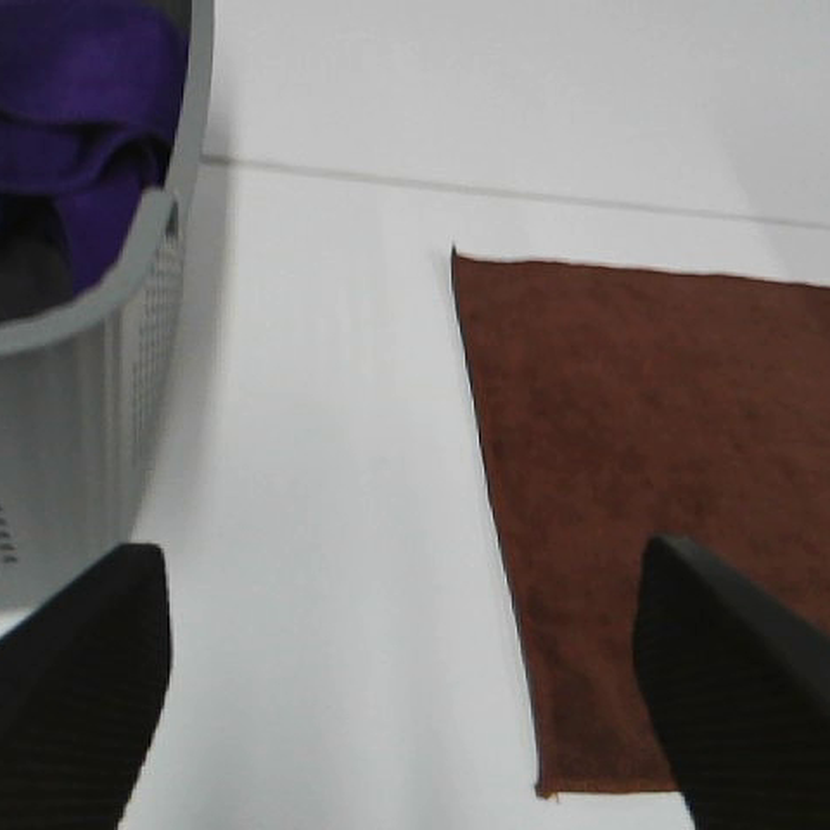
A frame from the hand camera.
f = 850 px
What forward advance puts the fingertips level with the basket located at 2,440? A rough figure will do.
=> approximately 5 in
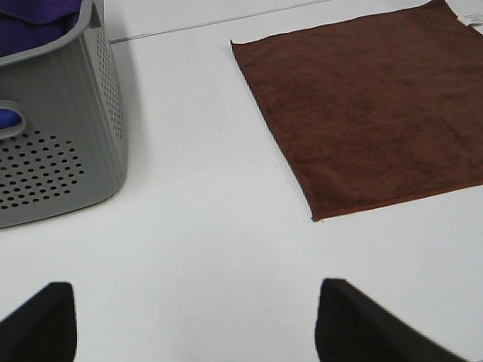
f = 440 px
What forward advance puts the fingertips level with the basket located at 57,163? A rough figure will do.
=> approximately 12 in
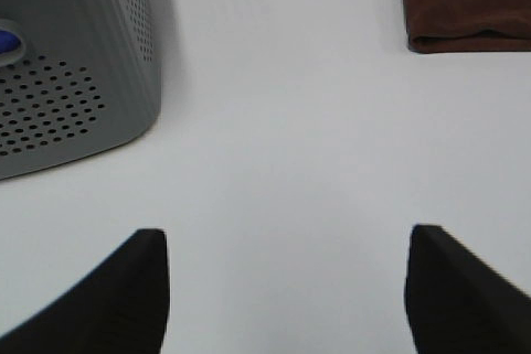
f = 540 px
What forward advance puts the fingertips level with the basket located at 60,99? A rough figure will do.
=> approximately 11 in
